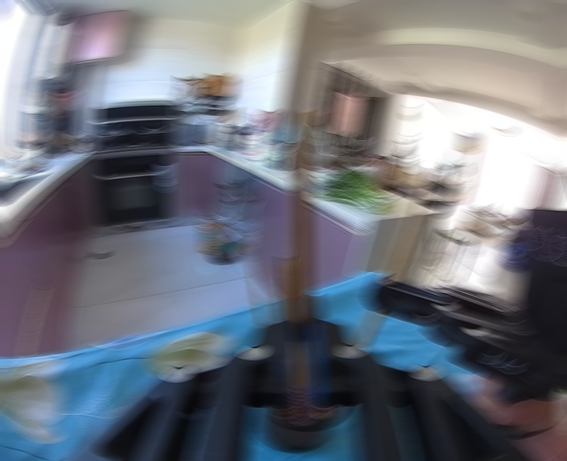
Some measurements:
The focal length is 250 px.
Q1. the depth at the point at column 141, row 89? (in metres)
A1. approximately 1.95 meters

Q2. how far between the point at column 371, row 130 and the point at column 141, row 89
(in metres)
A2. approximately 3.78 meters

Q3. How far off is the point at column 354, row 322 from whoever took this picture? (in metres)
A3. approximately 0.43 meters

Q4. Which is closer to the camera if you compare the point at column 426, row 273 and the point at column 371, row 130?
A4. the point at column 426, row 273

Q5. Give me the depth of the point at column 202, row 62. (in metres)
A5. approximately 2.17 meters

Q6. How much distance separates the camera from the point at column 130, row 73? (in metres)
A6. approximately 1.81 meters

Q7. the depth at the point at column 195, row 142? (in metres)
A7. approximately 2.16 meters

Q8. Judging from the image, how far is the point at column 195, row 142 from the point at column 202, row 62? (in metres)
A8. approximately 1.00 meters

